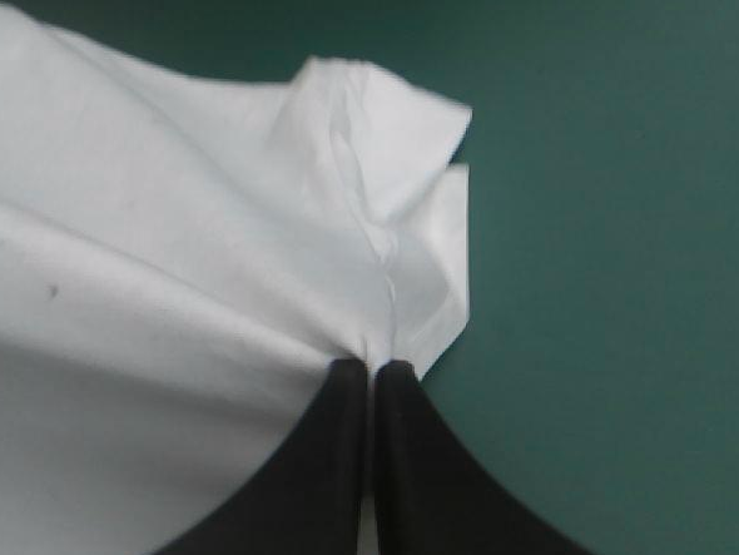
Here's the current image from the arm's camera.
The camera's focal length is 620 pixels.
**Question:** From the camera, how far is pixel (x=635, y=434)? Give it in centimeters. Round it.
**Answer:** ~31 centimeters

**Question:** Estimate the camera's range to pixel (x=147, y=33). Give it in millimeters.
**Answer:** ~362 millimeters

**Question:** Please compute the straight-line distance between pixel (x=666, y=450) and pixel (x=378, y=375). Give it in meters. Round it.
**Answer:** ~0.25 meters

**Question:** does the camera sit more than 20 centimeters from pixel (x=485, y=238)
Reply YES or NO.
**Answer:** YES

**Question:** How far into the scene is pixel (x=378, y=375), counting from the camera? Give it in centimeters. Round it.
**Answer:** ~11 centimeters

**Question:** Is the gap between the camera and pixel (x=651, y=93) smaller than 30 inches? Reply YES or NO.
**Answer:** YES

